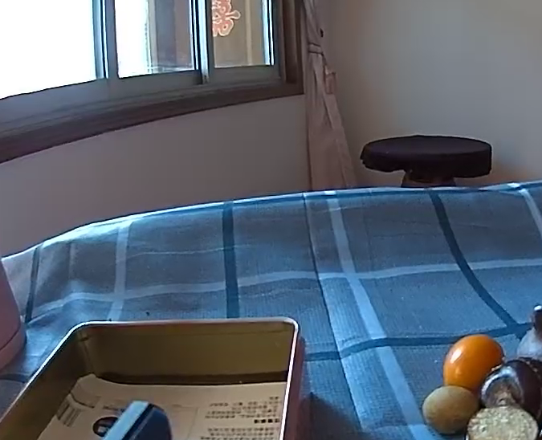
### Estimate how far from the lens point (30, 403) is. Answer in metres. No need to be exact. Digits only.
0.2

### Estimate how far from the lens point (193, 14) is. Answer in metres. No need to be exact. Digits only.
1.8

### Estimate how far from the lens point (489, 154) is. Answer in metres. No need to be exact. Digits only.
2.0

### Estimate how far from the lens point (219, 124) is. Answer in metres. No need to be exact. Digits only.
1.9

